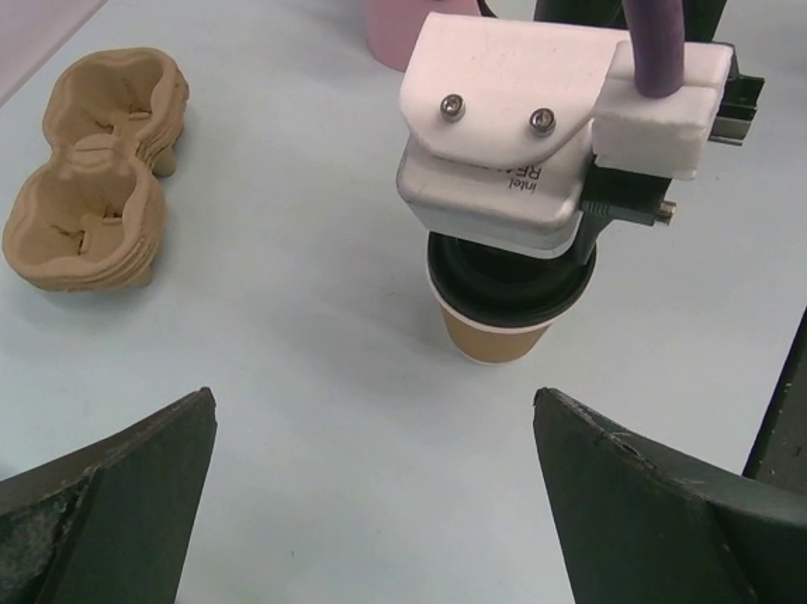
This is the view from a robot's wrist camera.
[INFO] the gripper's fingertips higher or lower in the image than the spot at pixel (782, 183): lower
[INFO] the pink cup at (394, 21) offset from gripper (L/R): 0.6 inches to the right
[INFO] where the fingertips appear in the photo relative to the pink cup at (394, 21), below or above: below
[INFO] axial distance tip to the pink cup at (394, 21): 15.9 inches
